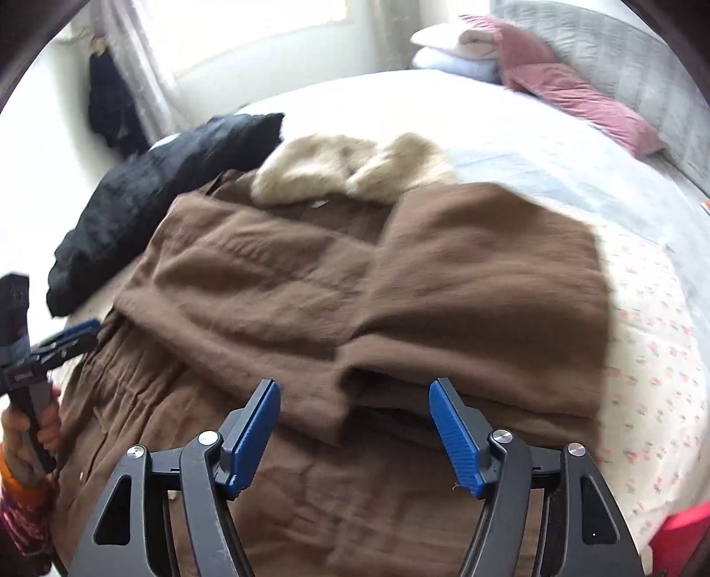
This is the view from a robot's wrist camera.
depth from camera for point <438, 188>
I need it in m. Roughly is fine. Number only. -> 0.20
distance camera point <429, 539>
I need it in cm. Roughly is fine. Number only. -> 11
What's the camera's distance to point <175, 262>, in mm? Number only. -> 226
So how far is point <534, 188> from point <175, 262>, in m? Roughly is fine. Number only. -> 0.46
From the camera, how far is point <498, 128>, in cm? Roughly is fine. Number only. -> 45
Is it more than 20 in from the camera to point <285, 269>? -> nope
